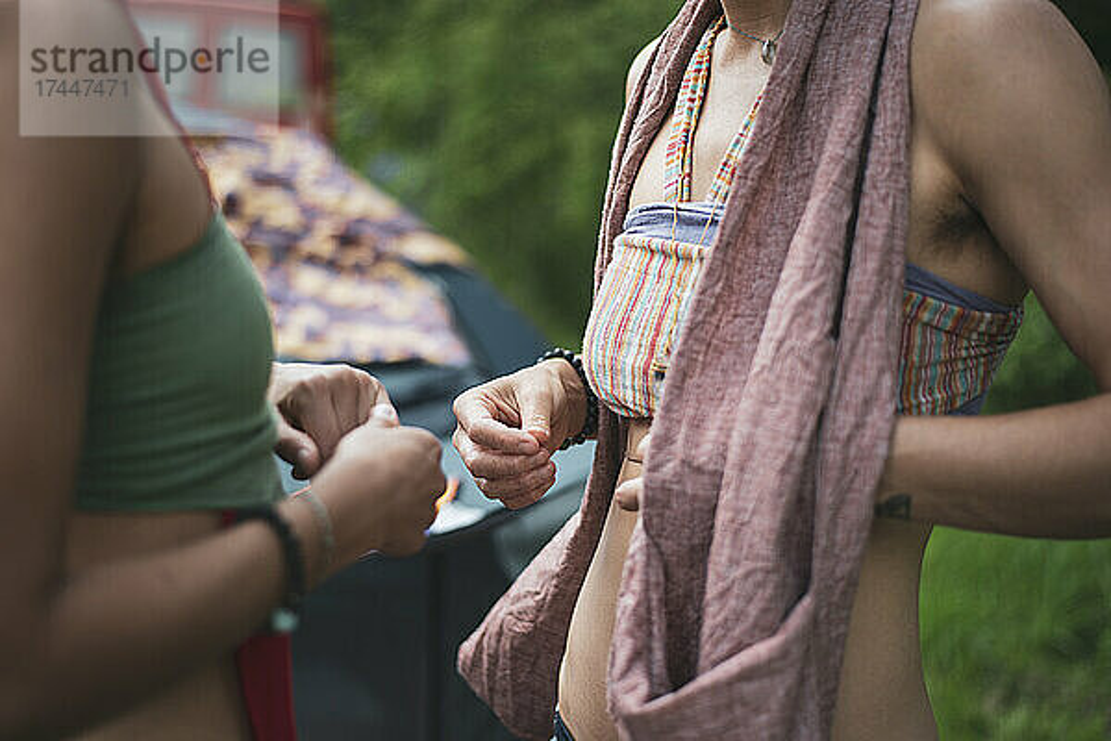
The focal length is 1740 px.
how long is the thing, the black beaded bracelet at <291, 567>
Options: 149 mm | 71 mm

71 mm

Teleop here, how wide is the striped bikini top at <676, 260> so I can set the jaws?
Options: 102 mm | 295 mm | 174 mm

295 mm

distance camera the green crop top at <180, 386>
Options: 302 mm | 986 mm | 167 mm | 545 mm

986 mm

Please tell me the depth of the striped bikini top at <676, 260> as seen from the camera.
Options: 2249 mm | 1275 mm

1275 mm

